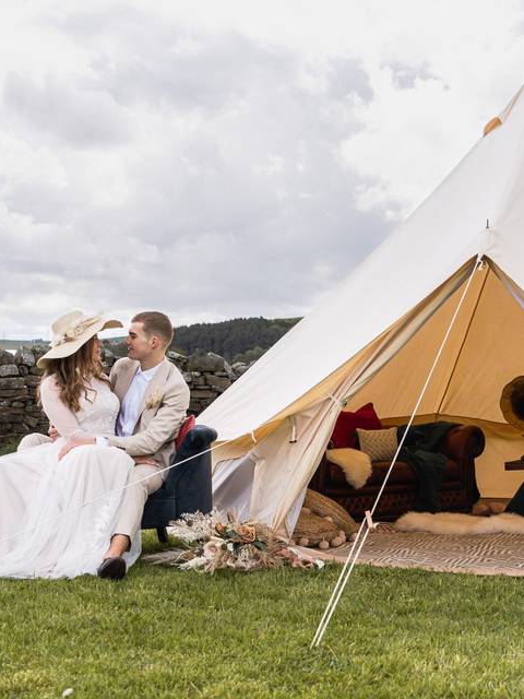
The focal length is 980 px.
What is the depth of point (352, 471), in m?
5.76
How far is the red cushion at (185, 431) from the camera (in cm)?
436.3
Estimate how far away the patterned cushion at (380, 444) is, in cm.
635.9
